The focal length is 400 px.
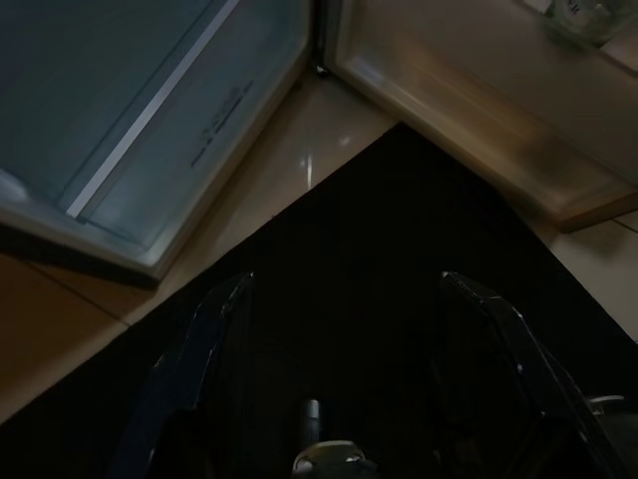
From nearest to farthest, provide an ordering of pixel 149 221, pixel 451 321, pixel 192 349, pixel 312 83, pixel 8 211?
pixel 192 349, pixel 451 321, pixel 8 211, pixel 149 221, pixel 312 83

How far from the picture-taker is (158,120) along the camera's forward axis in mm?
418

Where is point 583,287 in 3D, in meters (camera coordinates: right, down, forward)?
(0.439, 0.079, 0.665)

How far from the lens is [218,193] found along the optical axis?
634mm

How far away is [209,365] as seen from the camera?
0.069 m

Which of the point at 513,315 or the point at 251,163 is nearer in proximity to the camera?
the point at 513,315

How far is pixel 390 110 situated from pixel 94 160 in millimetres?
488

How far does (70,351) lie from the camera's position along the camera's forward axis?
23.88 inches

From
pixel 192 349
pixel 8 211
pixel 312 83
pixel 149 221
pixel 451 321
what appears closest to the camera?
pixel 192 349

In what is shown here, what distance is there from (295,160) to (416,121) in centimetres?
21.4

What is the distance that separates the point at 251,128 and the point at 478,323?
598 mm

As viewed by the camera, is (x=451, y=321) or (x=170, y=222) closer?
(x=451, y=321)

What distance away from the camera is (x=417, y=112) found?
66.3 cm

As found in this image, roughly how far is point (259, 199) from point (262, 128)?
0.386 ft

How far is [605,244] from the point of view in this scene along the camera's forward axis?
0.680m

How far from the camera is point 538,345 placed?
0.075 metres

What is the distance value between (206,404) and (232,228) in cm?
60.7

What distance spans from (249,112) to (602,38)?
0.446 meters

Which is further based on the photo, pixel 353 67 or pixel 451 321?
pixel 353 67

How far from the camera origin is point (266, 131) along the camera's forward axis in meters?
0.693

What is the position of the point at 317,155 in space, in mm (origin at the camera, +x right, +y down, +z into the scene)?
(-7, -147, 690)

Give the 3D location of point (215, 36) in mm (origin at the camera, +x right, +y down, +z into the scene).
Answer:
(-115, -222, 430)

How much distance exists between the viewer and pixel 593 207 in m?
0.579
